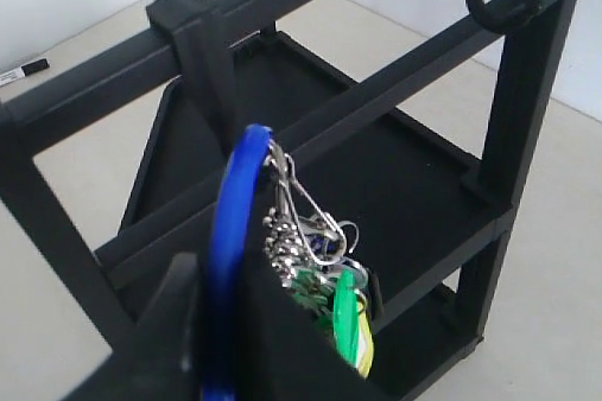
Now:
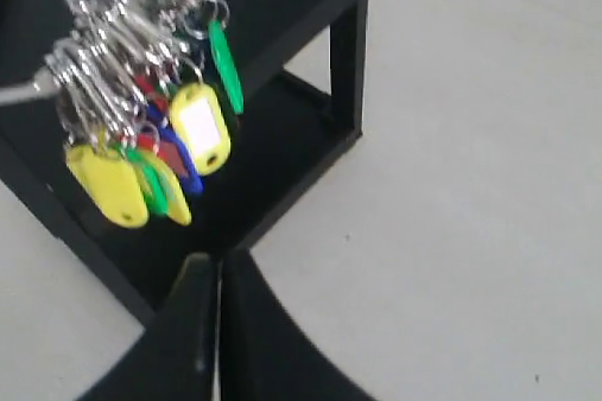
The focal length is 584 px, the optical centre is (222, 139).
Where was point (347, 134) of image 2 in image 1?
[469, 341]
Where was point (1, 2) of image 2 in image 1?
[152, 177]
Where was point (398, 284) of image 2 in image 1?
out of view
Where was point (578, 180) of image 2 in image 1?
out of view
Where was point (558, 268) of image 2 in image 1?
out of view
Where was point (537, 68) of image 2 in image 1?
out of view
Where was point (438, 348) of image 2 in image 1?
out of view
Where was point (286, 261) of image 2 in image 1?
out of view
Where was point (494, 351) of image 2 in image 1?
out of view
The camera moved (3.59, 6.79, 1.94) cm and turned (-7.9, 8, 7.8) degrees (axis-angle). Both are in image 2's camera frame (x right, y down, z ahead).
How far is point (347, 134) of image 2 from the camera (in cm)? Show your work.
Same point in image 1: (469, 341)
Lens distortion: small
Corrected for the turn = (469, 341) rotated by (7.9, -8, -7.8) degrees = (389, 220)
Parallax in y = 220 − 134 = 86 px
Pixels from centre = 220 − 139 = 81 px
Depth = (focal length × move down − pixels from centre × move ahead) / parallax = (584 × 6.79 − 81 × 1.94) / 86 = (3965.36 − 157.14) / 86 = 3808.22 / 86 = 44.3 cm
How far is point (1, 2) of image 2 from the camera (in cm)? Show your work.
Same point in image 1: (152, 177)
Lens distortion: small
Corrected for the turn = (152, 177) rotated by (7.9, -8, -7.8) degrees = (68, 111)
Parallax in y = 111 − 2 = 109 px
Pixels from centre = 111 − 139 = -28 px
Depth = (focal length × move down − pixels from centre × move ahead) / parallax = (584 × 6.79 − (-28) × 1.94) / 109 = (3965.36 − (-54.32)) / 109 = 4019.68 / 109 = 36.9 cm
